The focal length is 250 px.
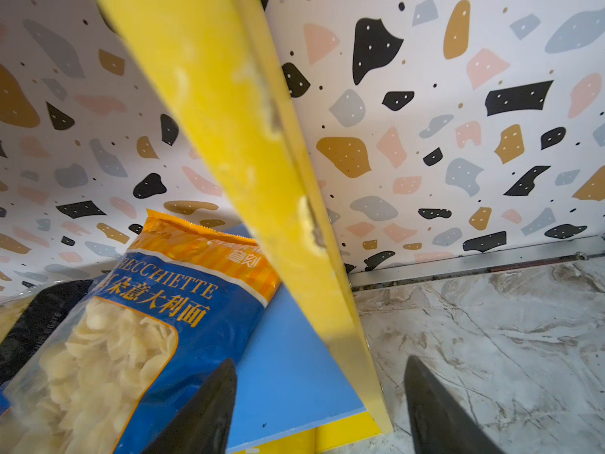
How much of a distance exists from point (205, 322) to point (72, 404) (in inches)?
3.15

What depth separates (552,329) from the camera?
261 mm

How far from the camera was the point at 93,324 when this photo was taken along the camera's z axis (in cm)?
19.5

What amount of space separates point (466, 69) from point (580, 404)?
0.30m

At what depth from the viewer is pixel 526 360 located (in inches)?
9.95

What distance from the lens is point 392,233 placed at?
13.52 inches

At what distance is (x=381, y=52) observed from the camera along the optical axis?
0.20 meters

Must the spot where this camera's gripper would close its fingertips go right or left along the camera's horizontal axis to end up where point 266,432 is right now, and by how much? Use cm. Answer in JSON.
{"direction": "left", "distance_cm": 2.8}

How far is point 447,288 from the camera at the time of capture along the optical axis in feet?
1.07

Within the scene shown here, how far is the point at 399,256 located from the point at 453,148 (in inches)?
6.73

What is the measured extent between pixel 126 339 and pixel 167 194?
17.8cm

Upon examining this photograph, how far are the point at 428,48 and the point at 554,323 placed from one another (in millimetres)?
302

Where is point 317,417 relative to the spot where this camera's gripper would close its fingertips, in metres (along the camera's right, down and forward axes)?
(0.005, 0.064, 0.068)

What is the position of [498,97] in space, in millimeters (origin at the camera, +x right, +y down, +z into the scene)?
(175, -108, 215)

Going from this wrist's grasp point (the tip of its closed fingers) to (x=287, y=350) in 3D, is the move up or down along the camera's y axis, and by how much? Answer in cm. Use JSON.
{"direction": "down", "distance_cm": 3.8}

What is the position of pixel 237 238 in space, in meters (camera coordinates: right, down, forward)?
(-0.063, 0.011, 0.255)

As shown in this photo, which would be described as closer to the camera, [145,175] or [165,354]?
[165,354]

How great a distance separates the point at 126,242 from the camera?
38.9 centimetres

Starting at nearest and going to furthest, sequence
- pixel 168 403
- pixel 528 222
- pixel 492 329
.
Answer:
1. pixel 168 403
2. pixel 492 329
3. pixel 528 222

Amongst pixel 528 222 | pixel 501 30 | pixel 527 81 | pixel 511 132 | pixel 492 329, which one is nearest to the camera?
pixel 501 30

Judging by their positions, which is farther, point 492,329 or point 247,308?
point 492,329

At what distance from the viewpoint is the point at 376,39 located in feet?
0.63

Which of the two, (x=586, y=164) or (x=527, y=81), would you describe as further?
(x=586, y=164)

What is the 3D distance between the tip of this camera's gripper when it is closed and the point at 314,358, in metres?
0.10

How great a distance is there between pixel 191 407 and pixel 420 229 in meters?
0.33

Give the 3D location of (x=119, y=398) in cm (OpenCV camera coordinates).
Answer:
(-10.7, 9.5, 15.8)

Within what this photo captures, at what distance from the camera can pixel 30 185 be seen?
0.32 m
